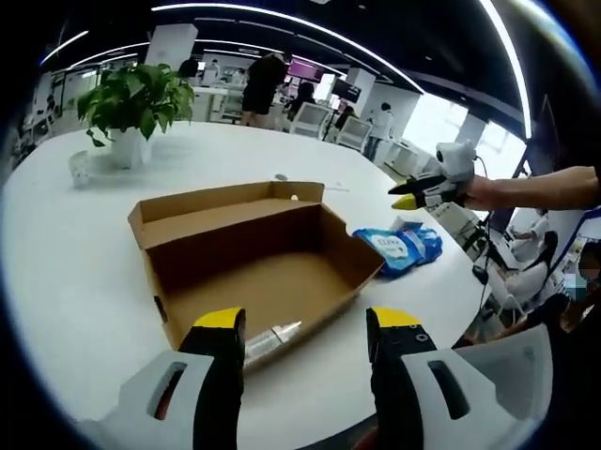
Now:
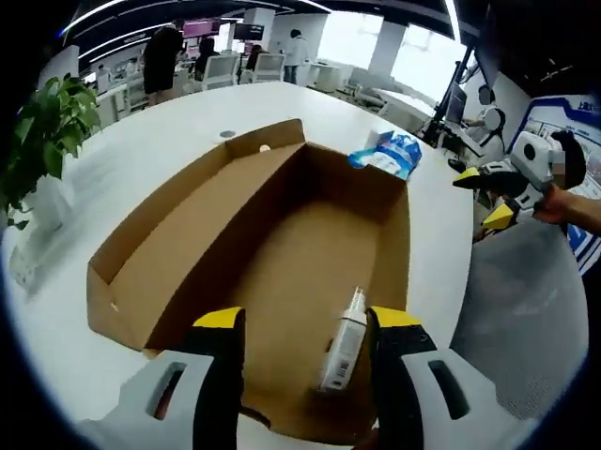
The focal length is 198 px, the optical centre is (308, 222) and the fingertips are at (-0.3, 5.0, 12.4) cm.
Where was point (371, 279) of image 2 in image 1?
[315, 323]
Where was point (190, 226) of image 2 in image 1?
[211, 219]
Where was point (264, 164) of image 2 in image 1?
[281, 206]
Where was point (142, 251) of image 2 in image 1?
[174, 219]
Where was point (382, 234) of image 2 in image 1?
[349, 297]
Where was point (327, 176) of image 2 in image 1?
[327, 236]
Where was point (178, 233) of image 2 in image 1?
[202, 220]
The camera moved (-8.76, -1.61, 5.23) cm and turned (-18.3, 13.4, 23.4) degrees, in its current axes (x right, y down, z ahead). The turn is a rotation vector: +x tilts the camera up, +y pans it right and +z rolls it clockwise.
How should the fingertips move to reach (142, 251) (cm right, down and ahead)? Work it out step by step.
Match in image 1: (174, 219)
Lens distortion: too large to triangulate
Depth: about 16.9 cm
Right of the camera: about -19.3 cm
Down from the camera: about 3.4 cm
From the fingertips = (right, down, depth) - fingertips = (-19.3, 3.4, 16.9) - (-0.3, 5.0, 12.4) = (-19.0, -1.6, 4.5) cm
Between the fingers? no
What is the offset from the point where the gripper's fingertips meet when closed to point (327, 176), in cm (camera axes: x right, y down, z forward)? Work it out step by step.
Match in image 1: (327, 236)
Lens distortion: small
Corrected for the turn = (327, 236) rotated by (18.3, -13.4, -23.4) degrees = (272, 174)
Disparity in x = 272 - 327 = -55 px
Pixels from centre = 272 - 308 = -36 px
Depth = (focal length * move right - pixels from centre * move ahead) / disparity = (198 * (-8.76) - (-36) * 5.23) / (-55) = (-1734.48 - (-188.28)) / (-55) = -1546.2 / (-55) = 28.1 cm
Right of the camera: about 2.8 cm
Down from the camera: about -6.7 cm
From the fingertips = (right, down, depth) - fingertips = (2.8, -6.7, 28.1) - (-0.3, 5.0, 12.4) = (3.1, -11.7, 15.7) cm
Between the fingers? no
